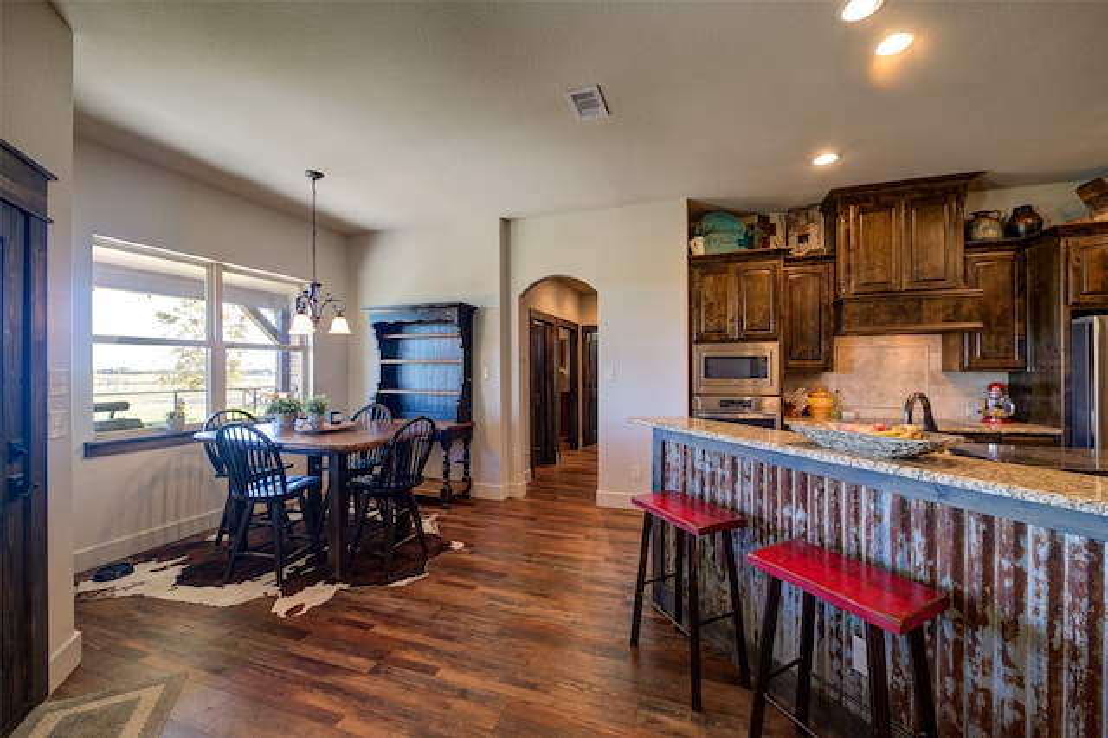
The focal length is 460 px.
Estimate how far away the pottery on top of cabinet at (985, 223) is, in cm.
368.3
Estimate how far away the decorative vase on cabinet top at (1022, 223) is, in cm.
362.9
